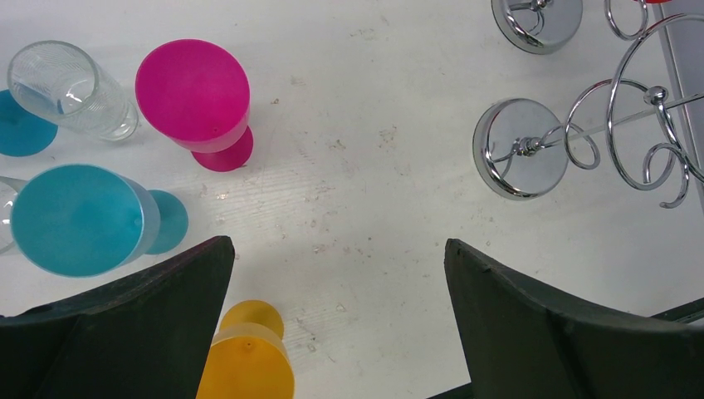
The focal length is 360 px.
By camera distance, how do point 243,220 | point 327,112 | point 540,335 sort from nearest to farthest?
point 540,335
point 243,220
point 327,112

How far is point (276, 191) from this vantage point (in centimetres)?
44.7

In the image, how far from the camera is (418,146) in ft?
1.61

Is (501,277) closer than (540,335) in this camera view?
No

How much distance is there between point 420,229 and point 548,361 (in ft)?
1.37

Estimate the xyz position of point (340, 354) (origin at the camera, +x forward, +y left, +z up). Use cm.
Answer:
(45.1, 1.2, -18.9)

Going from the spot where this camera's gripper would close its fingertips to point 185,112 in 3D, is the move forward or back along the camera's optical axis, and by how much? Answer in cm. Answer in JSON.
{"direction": "forward", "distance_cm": 12.5}

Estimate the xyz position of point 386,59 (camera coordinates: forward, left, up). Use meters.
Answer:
(0.490, -0.050, 0.197)

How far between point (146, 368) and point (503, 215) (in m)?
0.51

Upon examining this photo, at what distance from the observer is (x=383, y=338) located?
0.46 m

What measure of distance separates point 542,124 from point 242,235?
44.3cm

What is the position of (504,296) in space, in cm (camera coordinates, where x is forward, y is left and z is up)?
(9.1, -3.9, -2.3)

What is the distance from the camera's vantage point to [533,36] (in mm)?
523

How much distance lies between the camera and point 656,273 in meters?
0.56

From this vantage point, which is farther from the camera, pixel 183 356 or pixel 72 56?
pixel 72 56

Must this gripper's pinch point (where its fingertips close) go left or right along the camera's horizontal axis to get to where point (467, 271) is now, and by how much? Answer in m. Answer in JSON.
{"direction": "right", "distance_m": 0.044}

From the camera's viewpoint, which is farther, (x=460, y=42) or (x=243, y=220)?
(x=460, y=42)

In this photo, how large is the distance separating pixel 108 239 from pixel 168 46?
16.4 cm

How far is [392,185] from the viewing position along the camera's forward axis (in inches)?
18.89

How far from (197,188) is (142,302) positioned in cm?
36.9

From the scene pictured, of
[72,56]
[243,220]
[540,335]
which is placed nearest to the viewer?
[540,335]

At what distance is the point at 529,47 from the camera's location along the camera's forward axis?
0.53 meters

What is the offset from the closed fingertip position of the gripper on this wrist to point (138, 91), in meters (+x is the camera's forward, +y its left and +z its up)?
(0.118, 0.154, 0.102)

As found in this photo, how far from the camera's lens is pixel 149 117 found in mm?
268

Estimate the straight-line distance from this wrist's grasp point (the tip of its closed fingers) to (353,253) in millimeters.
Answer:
317

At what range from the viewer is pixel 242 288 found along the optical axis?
0.43m

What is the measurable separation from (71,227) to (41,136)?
0.638 ft
